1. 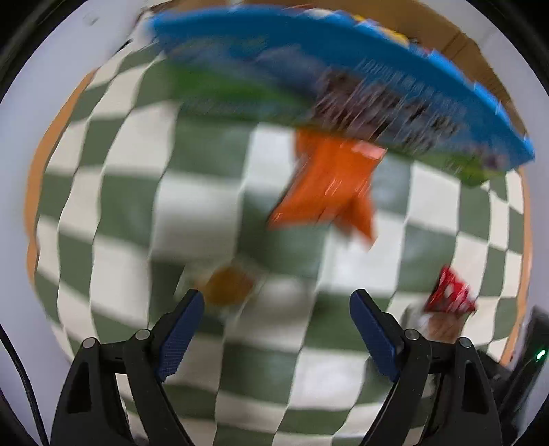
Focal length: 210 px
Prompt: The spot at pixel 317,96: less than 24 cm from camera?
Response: yep

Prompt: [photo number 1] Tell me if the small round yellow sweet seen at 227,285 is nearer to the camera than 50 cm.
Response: yep

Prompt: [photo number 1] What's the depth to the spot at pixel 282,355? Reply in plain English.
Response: About 19.6 cm from the camera.

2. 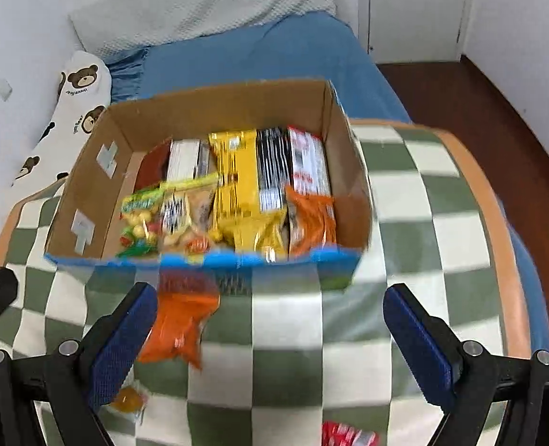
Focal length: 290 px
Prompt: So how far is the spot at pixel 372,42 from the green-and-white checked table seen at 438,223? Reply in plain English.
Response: 172.7 cm or so.

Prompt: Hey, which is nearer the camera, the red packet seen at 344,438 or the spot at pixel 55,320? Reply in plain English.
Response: the red packet seen at 344,438

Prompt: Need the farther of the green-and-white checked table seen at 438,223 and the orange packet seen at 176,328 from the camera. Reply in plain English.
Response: It's the green-and-white checked table.

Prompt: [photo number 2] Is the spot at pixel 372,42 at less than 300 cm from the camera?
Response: yep

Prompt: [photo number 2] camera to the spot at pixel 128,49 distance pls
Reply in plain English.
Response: About 128.7 cm from the camera.

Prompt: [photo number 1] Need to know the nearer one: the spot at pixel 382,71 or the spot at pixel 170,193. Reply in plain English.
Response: The spot at pixel 382,71 is closer.

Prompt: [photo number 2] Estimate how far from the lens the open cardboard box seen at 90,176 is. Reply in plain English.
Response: That's 33.1 cm.

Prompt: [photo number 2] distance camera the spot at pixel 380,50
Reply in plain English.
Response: 160.9 cm or so.

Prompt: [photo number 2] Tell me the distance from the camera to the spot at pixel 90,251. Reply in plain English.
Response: Somewhere near 32.3 cm.

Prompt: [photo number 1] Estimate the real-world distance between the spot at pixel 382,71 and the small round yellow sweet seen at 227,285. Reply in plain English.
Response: Roughly 20.7 cm.

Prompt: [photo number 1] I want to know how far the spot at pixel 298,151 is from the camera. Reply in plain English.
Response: The camera is 17.4 cm from the spot at pixel 298,151.

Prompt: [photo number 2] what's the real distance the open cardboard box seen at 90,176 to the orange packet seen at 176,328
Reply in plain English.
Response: roughly 22.5 cm

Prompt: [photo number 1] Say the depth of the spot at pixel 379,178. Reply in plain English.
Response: I'd estimate 18.3 cm.

